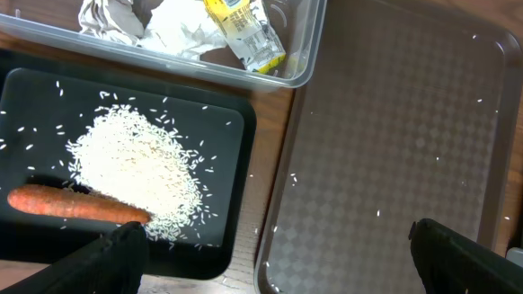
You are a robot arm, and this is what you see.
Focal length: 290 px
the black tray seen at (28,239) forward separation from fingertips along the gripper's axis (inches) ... 5.7
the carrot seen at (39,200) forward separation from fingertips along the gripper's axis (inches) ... 6.0
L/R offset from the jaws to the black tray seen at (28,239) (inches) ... 10.0 to the left
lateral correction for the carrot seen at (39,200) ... left
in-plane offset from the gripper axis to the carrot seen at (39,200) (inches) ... 9.1 to the left and 4.4 down
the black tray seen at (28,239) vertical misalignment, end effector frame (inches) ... 6.1 down
